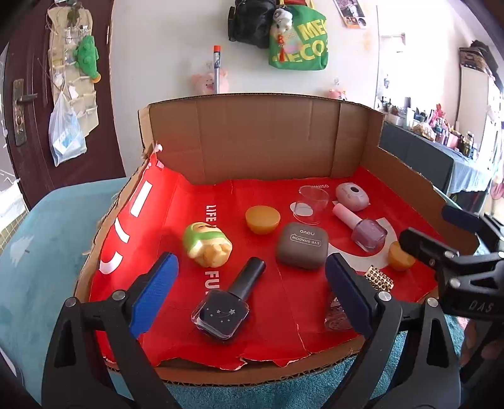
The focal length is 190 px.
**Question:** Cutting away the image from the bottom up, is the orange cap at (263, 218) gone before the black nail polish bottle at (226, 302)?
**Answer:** no

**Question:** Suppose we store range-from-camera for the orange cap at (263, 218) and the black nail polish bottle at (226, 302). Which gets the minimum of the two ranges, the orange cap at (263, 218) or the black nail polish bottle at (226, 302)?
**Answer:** the black nail polish bottle

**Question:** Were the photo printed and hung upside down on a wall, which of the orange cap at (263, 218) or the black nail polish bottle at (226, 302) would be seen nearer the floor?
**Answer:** the orange cap

